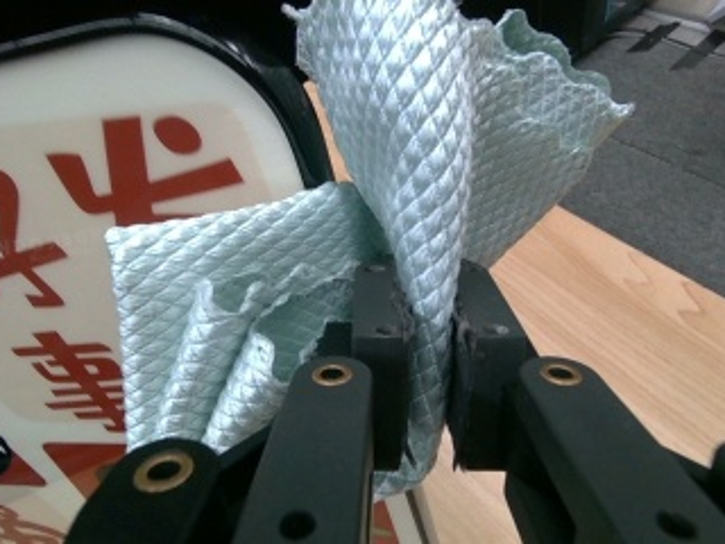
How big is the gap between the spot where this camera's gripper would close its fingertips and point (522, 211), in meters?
0.034

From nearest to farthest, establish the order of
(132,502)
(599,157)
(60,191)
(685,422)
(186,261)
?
(132,502) < (186,261) < (60,191) < (685,422) < (599,157)

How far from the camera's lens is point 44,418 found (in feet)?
0.566

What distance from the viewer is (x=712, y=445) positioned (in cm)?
27.0

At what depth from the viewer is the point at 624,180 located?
115.8 centimetres

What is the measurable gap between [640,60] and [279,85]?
1597 millimetres

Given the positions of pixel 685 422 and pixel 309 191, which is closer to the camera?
pixel 309 191

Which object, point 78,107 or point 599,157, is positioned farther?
point 599,157

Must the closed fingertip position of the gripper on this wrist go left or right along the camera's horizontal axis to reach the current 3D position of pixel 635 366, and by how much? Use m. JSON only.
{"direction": "right", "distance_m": 0.161}

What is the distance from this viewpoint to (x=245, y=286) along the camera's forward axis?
93 mm

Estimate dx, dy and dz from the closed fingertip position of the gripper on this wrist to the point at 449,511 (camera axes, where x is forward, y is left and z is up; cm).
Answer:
(17.7, -4.0, -13.5)

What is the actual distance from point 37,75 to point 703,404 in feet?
1.127

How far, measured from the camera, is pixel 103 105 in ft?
0.313

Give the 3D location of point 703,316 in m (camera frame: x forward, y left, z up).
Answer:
(0.311, -0.221, -0.029)

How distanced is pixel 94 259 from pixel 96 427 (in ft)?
0.261

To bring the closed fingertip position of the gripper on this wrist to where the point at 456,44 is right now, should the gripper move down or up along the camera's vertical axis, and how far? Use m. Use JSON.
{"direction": "up", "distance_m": 0.042}

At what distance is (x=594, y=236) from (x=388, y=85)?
33.3cm

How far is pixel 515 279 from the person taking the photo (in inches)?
14.27

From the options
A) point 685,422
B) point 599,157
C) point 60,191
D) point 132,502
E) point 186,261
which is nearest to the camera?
point 132,502

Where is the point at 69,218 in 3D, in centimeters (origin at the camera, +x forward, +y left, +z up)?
(11.4, 6.7, 1.2)

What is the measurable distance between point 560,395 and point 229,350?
60 millimetres

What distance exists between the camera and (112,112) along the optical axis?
9.6 centimetres

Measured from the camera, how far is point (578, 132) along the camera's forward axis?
0.109 meters

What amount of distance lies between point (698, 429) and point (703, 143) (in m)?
1.150

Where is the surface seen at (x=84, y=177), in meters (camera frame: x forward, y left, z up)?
(0.107, 0.059, 0.020)

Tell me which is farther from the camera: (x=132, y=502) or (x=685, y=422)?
(x=685, y=422)

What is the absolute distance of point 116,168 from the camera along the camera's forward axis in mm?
104
